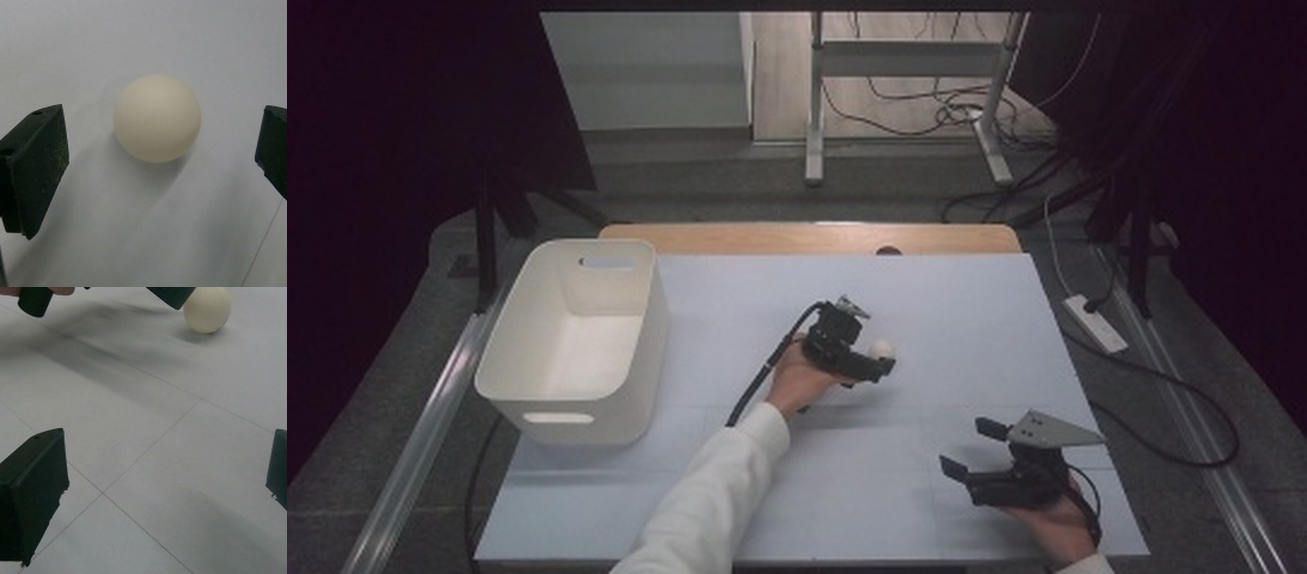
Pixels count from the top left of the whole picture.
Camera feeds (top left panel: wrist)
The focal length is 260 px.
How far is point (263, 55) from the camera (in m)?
0.187
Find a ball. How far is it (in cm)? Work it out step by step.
Position in the image: (158, 119)
Edges: (158, 74), (158, 162)
Apparent size = 162 - 74 = 88 px
Actual size ≈ 3.7 cm
Distance from the camera = focal length · actual size / apparent size = 260 · 3.7 / 88 = 10.9 cm
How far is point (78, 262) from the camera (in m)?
0.105
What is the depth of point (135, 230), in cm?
11.6
